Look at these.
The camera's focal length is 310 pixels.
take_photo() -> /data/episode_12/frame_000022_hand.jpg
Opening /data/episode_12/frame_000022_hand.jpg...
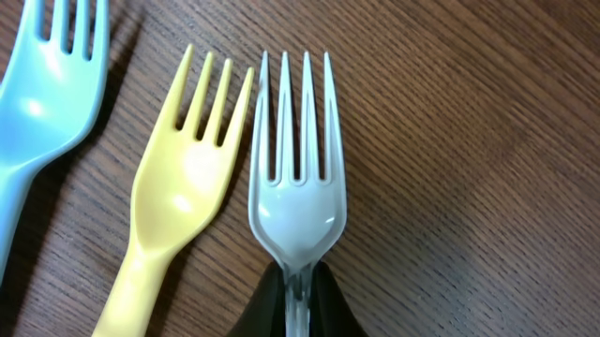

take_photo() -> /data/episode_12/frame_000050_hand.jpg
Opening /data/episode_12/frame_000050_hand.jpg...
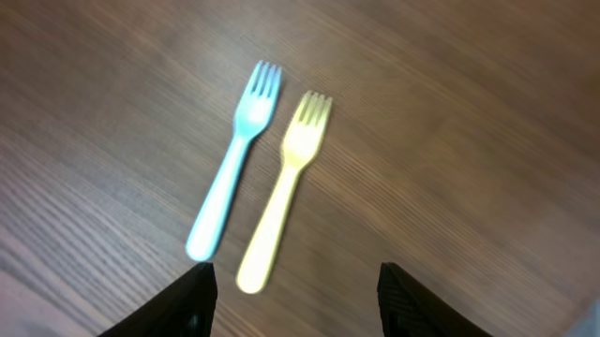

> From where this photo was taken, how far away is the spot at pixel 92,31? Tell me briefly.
It's 24.2cm away.
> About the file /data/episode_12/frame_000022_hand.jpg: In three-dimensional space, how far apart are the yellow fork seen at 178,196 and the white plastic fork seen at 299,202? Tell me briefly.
I get 3.7cm.
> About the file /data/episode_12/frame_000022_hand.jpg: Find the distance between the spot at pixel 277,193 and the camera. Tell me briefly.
Around 9.2cm.
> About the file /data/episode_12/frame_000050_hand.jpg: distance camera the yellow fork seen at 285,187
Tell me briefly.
About 23.3cm.
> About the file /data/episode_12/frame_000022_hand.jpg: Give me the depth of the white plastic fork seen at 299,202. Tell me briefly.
9.1cm.
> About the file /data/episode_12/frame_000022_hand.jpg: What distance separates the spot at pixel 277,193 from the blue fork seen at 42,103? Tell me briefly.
Straight line: 7.2cm.
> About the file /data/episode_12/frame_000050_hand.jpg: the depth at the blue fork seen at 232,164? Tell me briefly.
23.6cm or so.
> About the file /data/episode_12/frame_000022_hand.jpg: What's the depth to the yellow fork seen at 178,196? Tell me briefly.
Roughly 9.2cm from the viewpoint.
